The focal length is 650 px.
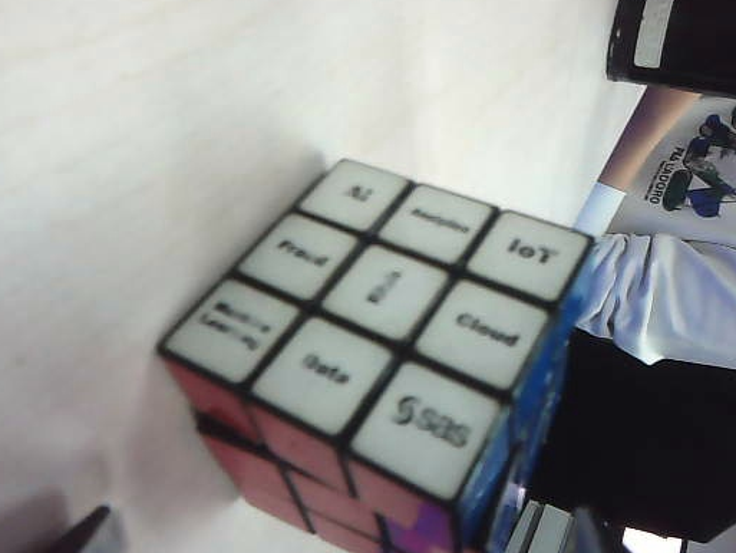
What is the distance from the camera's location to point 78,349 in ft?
0.324

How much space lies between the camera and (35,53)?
3.11 inches

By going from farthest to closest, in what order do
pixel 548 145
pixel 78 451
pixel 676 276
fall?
pixel 676 276, pixel 548 145, pixel 78 451

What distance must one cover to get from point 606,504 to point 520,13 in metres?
0.818

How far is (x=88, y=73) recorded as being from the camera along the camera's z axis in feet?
0.282

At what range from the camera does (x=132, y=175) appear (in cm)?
9.7

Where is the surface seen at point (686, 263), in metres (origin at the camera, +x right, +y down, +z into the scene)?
(0.344, -0.014, 0.687)

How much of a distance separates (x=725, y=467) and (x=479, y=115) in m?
0.778

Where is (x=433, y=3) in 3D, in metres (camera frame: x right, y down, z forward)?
(0.017, -0.071, 0.166)

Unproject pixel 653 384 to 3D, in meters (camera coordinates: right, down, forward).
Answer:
(0.368, 0.139, 0.828)

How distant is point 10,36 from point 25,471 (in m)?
0.060

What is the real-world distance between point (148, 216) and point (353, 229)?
0.124 feet

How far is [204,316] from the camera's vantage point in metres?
0.115

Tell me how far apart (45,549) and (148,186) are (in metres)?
0.058

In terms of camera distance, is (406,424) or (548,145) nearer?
(406,424)

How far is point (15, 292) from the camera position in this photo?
0.087 m

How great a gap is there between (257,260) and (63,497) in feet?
0.159

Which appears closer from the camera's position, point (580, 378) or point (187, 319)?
point (187, 319)

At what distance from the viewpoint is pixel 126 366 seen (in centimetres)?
10.9

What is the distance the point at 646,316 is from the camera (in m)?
0.700

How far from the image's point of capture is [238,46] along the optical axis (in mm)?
108

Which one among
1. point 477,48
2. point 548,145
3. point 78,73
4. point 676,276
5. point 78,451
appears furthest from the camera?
point 676,276
